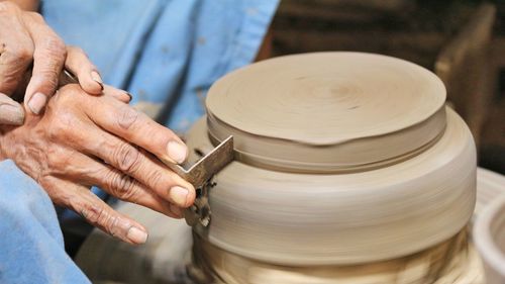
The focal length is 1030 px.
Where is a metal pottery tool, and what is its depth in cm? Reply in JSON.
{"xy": [190, 174], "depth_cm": 78.0}
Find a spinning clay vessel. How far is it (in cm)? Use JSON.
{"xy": [335, 166], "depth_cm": 78.5}
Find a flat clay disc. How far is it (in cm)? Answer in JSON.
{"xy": [327, 111], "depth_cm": 82.0}
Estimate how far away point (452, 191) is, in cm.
80.3
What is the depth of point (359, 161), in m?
0.785
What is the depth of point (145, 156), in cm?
80.2
